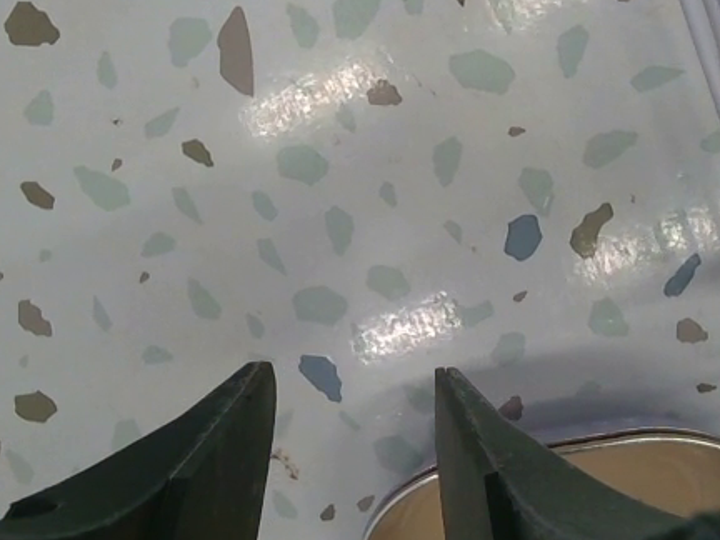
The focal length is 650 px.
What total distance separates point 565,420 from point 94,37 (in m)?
0.211

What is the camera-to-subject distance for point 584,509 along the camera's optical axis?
7.0cm

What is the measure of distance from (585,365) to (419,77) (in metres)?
0.114

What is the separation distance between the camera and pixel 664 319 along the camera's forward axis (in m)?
0.214

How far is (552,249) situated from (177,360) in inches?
5.74

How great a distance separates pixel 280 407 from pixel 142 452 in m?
0.159

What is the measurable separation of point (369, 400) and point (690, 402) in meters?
0.114

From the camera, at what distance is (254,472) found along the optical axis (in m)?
0.123

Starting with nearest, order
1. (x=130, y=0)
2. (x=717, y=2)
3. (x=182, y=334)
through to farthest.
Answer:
1. (x=717, y=2)
2. (x=130, y=0)
3. (x=182, y=334)

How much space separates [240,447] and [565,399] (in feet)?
0.497

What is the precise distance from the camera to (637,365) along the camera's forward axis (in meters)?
0.220

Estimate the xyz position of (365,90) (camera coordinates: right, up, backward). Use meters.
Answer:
(0.002, 0.058, -0.211)

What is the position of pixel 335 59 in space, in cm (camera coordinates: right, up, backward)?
(-0.8, 6.8, -21.0)

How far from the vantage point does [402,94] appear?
209 millimetres

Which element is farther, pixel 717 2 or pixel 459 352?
pixel 459 352

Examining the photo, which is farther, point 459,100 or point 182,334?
point 182,334

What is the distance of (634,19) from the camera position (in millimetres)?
191

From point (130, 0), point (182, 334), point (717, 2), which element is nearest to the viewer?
point (717, 2)

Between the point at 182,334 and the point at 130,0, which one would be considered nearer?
the point at 130,0

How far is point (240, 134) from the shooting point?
22.3cm

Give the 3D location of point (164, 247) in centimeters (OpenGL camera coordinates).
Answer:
(-7.1, 0.8, -24.0)

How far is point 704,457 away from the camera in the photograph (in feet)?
0.653

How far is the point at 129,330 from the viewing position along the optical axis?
0.828ft
